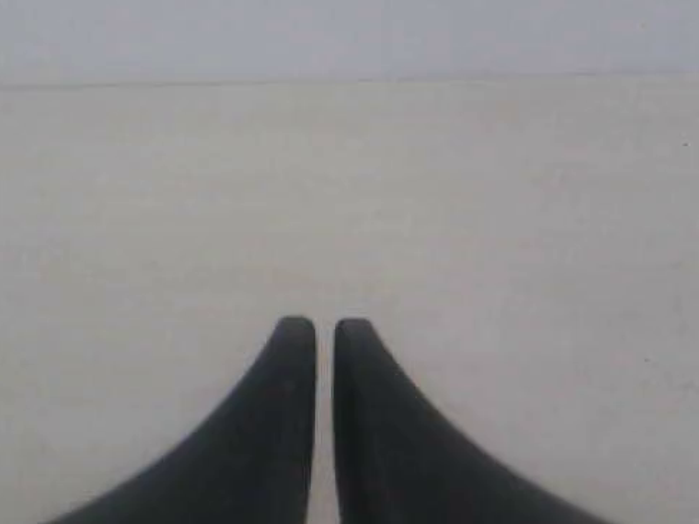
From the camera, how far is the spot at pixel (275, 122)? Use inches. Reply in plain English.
Maybe 23.3 inches.

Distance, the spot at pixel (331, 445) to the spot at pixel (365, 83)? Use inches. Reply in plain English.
About 22.6 inches, straight-line.

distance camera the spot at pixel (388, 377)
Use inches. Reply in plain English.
Estimated at 3.8 inches.

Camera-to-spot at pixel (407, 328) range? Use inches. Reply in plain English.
Looks like 15.2 inches.

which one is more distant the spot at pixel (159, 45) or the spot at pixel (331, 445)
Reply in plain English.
Probably the spot at pixel (159, 45).

